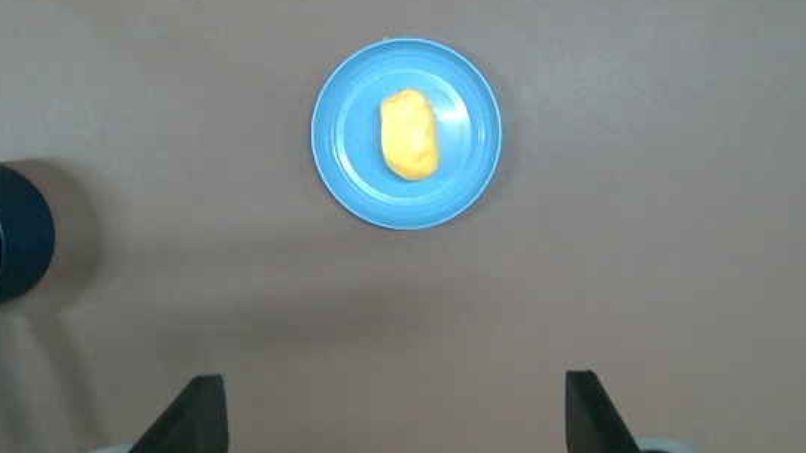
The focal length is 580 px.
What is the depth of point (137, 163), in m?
0.63
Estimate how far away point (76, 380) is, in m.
0.64
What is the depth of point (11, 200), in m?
0.58
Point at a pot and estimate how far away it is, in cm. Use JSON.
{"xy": [0, 237], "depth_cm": 55.6}
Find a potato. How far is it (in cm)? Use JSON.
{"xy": [410, 134], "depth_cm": 57.4}
